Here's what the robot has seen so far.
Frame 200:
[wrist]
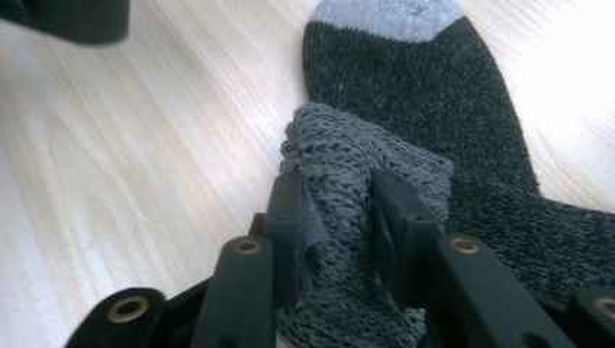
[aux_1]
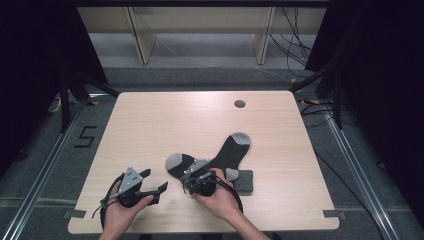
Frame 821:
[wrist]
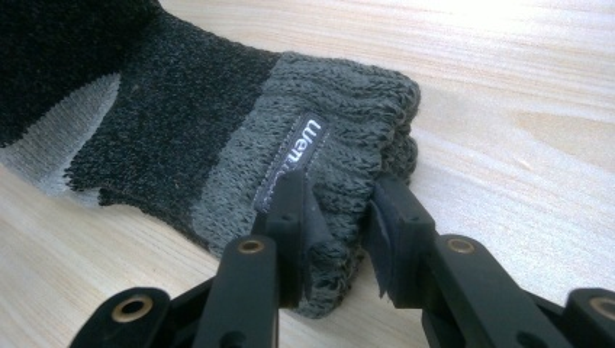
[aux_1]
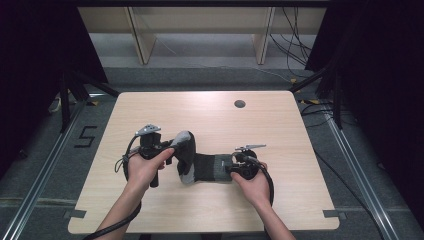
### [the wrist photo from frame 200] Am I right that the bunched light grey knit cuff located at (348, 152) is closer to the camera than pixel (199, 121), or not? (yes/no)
Yes.

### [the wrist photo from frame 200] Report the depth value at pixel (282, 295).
71 millimetres.

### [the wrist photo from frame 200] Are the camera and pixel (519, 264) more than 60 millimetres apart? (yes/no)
Yes.

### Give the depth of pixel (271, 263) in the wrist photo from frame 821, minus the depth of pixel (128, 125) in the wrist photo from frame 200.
-80 millimetres.

